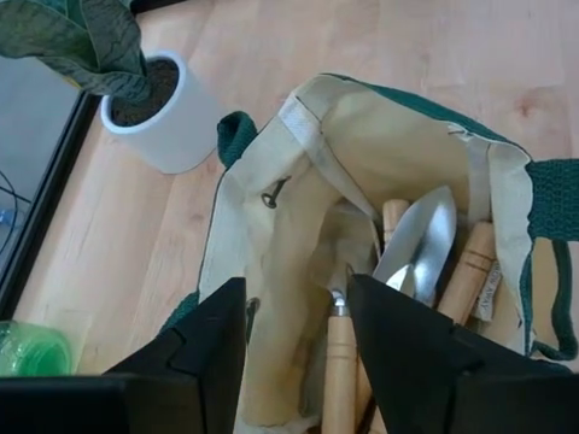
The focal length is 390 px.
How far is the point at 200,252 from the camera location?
1.120 feet

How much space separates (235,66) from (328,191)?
250 millimetres

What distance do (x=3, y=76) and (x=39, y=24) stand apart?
2.865 m

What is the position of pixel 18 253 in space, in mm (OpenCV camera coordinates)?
(-292, 40, 396)

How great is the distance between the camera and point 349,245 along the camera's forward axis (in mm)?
260

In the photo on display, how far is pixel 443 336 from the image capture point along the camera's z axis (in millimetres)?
71

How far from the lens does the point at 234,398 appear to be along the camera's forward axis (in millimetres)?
84

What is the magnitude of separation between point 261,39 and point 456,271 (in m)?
0.328

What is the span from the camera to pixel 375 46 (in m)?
0.373

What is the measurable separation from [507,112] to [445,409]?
11.71 inches

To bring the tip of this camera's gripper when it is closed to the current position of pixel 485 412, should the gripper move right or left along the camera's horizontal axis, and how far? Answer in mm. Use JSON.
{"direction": "right", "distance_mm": 25}

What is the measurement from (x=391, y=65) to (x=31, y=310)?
42.5 centimetres

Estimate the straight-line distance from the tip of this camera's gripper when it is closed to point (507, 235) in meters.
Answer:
0.074

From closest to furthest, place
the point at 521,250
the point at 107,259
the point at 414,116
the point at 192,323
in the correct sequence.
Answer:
the point at 192,323 → the point at 521,250 → the point at 414,116 → the point at 107,259

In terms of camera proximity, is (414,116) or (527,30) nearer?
(414,116)

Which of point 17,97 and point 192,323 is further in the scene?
point 17,97

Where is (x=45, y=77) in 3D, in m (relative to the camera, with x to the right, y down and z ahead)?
(-1.452, -0.829, 2.202)

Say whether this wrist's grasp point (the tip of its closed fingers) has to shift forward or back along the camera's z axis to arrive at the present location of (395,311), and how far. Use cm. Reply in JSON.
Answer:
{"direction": "back", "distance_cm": 2.7}

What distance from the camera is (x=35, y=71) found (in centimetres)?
226.6

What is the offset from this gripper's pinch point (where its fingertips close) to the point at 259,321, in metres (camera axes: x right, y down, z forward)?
(-0.016, 0.031, 0.080)

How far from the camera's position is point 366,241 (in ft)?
0.867

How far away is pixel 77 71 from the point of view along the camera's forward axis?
0.278 m

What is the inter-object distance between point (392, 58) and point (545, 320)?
0.904ft

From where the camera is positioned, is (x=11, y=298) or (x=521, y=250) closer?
(x=521, y=250)

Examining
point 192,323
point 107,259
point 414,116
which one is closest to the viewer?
point 192,323

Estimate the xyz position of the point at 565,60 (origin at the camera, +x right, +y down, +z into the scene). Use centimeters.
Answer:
(20.4, -11.6, 30.6)

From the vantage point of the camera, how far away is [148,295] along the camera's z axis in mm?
340
